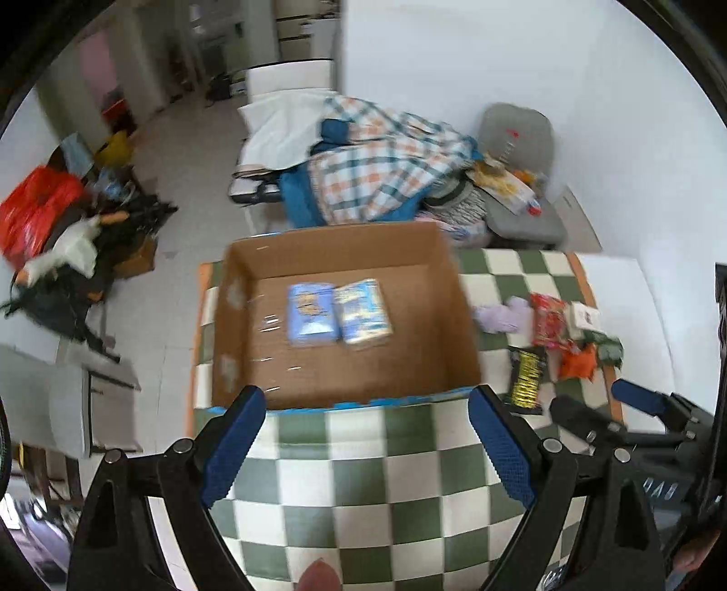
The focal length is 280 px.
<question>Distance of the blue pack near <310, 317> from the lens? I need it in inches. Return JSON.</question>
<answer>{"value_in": 16.5}</answer>
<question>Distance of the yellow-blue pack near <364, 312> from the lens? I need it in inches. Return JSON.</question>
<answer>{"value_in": 16.0}</answer>
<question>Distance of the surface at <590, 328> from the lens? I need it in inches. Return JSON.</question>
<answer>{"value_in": 17.8}</answer>
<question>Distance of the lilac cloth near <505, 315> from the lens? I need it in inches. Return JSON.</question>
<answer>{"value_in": 16.6}</answer>
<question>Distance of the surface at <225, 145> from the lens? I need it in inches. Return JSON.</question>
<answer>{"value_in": 73.3}</answer>
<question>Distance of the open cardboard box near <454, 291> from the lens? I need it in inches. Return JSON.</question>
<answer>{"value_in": 14.9}</answer>
